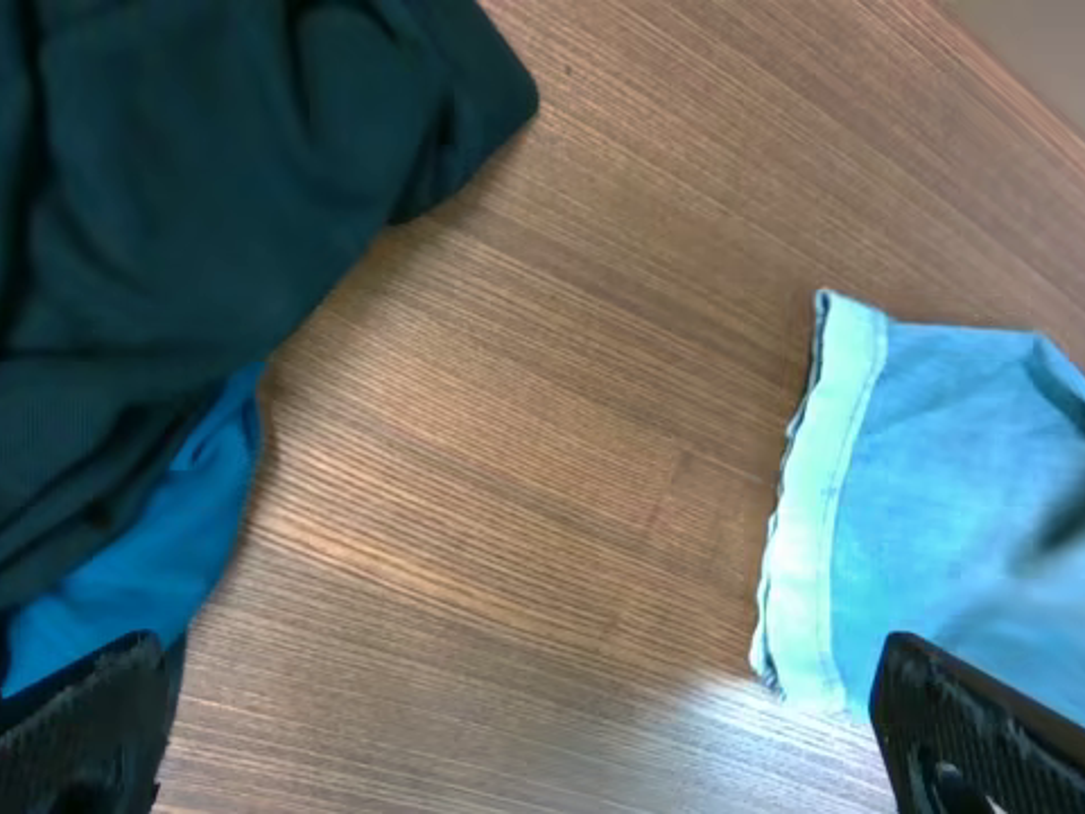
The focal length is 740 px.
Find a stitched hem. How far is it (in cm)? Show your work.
Pixel: (790, 656)
Opposite edges: (794, 705), (842, 296)
Span in the image = √((842 - 794)² + (705 - 296)²) = 412 px
Actual span ≈ 19.1 cm
Distance = focal length · actual span / span in the image = 740 · 19.1 / 412 = 34.3 cm
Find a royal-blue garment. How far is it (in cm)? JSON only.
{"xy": [143, 586], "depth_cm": 21.7}
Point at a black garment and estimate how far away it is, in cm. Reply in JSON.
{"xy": [111, 172], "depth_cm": 18.3}
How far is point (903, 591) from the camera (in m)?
0.353
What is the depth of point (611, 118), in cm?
31.5
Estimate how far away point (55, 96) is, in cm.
17.1
